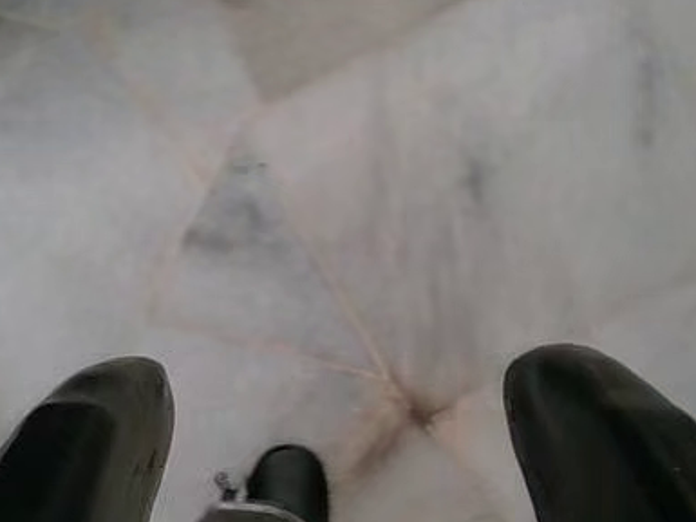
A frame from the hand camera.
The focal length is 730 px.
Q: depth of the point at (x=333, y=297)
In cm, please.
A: roughly 63.7 centimetres
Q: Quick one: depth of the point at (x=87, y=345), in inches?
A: roughly 24.6 inches
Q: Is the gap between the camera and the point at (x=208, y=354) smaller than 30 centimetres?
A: nope
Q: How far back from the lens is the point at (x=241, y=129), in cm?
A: roughly 66.0 centimetres
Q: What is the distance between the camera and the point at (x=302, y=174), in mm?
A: roughly 654 millimetres
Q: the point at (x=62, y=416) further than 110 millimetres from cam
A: nope
